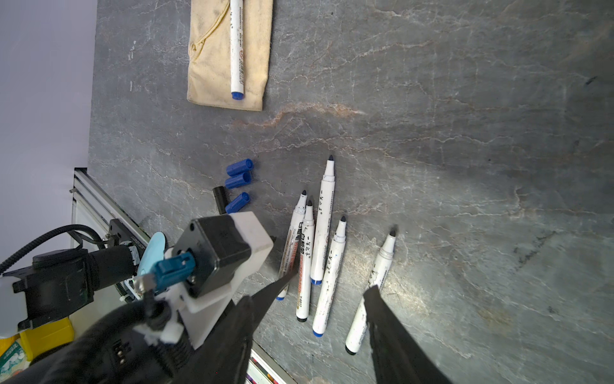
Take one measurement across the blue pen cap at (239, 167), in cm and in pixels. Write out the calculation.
Real size ≈ 3.5 cm
Edges: (226, 171), (253, 163)
Apparent size = √((253 − 226)² + (171 − 163)²) = 28 px
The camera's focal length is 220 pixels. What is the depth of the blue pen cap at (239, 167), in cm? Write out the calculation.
Depth = focal length × real size / apparent size = 220 × 3.5 / 28 = 27.5 cm
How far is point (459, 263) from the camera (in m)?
0.174
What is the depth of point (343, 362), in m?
0.228
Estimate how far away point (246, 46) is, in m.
0.255
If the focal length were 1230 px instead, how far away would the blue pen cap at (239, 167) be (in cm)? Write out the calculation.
Depth = focal length × real size / apparent size = 1230 × 3.5 / 28 = 153.8 cm
